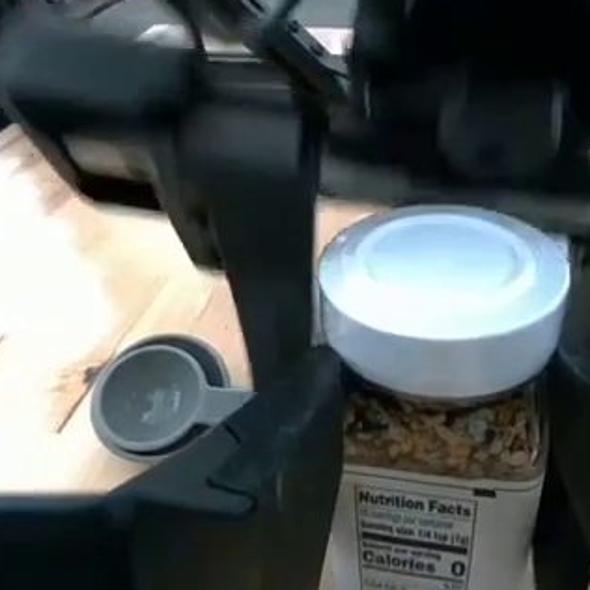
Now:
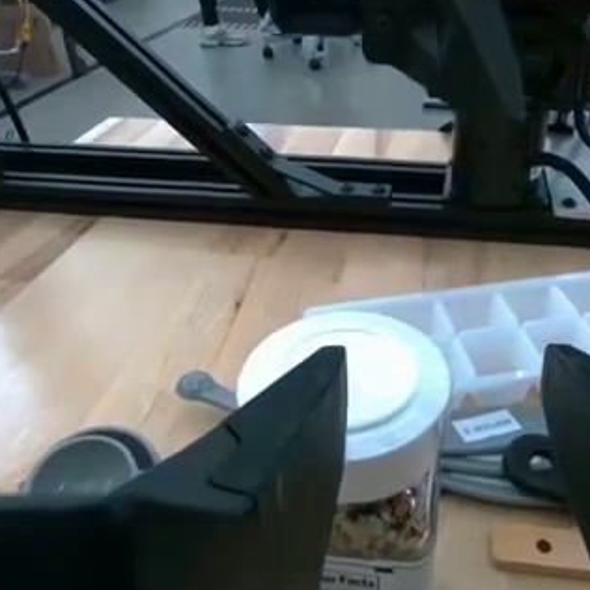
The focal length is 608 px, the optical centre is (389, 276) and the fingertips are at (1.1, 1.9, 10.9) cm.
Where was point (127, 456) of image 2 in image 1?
[195, 367]
